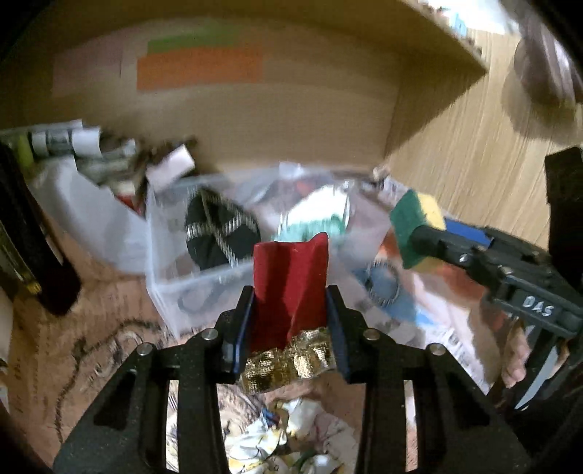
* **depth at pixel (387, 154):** 482 mm.
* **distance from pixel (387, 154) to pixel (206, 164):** 406 mm.
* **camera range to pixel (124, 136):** 260 mm.
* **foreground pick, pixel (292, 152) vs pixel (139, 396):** Pixel (139, 396).
